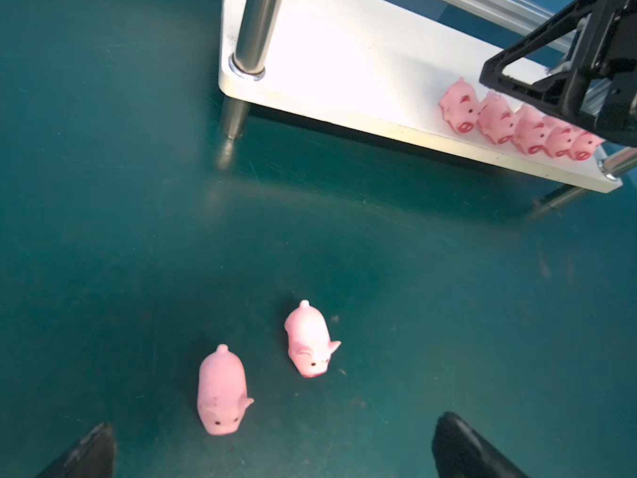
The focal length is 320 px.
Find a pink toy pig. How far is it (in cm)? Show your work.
Position in the image: (223, 400)
Opposite edges: (198, 397), (245, 382)
Apparent size = √((245 - 198)² + (397 - 382)²) = 49 px
Real size ≈ 3.0 cm
Depth = focal length · real size / apparent size = 320 · 3.0 / 49 = 19.6 cm
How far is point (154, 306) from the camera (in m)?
0.224
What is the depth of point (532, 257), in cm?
38.2
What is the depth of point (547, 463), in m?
0.277
